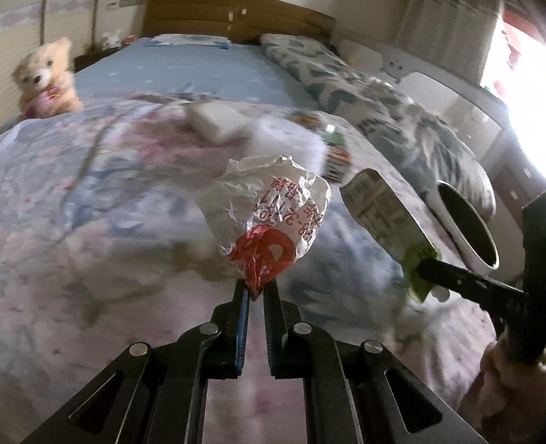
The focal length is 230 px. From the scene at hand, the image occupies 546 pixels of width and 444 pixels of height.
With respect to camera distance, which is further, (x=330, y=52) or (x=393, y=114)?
(x=330, y=52)

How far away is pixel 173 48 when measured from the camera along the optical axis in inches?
43.81

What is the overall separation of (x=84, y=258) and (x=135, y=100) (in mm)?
497

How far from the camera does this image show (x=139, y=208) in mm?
172

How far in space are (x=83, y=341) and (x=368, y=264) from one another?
0.758 feet

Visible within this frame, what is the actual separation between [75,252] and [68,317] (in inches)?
2.13

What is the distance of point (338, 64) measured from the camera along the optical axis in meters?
1.229

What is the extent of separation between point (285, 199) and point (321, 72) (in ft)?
3.403

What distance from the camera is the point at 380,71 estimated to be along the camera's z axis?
4.056 ft

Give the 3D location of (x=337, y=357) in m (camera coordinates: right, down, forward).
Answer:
(0.022, 0.043, 0.063)

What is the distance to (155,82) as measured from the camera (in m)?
0.596

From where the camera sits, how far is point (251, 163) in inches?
4.44

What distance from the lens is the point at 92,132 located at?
0.229 meters

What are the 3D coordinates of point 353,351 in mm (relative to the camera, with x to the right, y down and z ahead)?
(30, 46, 70)

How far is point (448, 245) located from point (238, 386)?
12.23 inches

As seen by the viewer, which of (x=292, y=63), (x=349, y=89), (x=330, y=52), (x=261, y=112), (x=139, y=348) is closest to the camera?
(x=139, y=348)

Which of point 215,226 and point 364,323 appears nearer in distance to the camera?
point 215,226

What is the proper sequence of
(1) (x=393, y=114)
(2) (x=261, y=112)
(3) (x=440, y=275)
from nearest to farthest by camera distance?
1. (3) (x=440, y=275)
2. (2) (x=261, y=112)
3. (1) (x=393, y=114)

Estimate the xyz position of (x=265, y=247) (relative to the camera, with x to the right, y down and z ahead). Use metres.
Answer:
(-0.004, 0.012, 0.108)

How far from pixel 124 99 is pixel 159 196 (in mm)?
457

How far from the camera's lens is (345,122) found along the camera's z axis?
0.438 metres

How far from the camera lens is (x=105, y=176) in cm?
18.5
